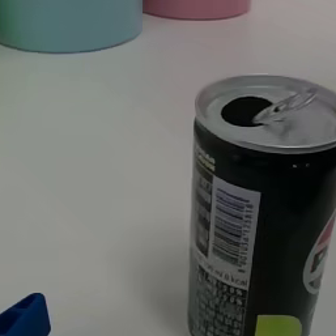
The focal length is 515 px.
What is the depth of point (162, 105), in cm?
38.7
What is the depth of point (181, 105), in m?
0.390
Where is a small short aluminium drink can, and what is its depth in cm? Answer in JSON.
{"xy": [271, 221], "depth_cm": 15.9}
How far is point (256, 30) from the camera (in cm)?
55.6
